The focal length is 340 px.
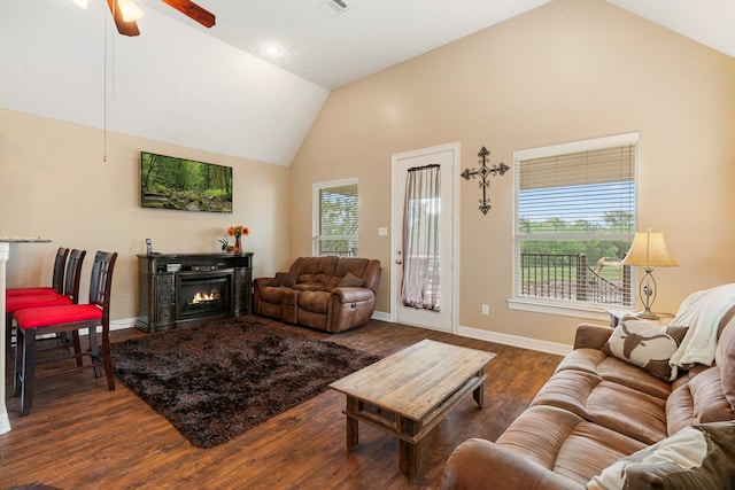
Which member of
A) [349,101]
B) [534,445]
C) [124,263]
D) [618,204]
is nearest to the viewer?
[534,445]

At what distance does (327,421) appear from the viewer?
2199 mm

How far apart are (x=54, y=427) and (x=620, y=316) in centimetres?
404

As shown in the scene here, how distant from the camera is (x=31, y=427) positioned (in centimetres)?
207

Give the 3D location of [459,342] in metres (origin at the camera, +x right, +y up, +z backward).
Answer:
(1.07, -1.13, -3.91)

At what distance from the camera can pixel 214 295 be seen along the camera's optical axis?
5020mm

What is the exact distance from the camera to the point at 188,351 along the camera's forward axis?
3.47 metres

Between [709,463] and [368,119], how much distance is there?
5.08 m

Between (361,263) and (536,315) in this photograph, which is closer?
(536,315)

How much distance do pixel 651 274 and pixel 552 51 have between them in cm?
242

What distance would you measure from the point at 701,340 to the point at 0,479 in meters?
3.51

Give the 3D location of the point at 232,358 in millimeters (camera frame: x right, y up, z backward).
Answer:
(-1300, -1096, -3268)

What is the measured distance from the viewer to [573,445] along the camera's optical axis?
1227 mm

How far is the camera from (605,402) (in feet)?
5.06

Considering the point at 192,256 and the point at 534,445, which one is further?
the point at 192,256

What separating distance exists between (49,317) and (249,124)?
3897mm

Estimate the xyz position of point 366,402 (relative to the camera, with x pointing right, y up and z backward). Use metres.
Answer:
(0.00, -0.80, -1.72)

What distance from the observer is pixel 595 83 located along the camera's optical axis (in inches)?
130

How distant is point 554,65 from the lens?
3.54 m

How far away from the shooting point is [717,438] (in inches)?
29.2

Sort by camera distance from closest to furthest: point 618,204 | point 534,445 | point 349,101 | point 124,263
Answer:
point 534,445 → point 618,204 → point 124,263 → point 349,101

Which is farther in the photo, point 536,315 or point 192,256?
point 192,256

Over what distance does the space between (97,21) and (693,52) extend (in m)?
5.58
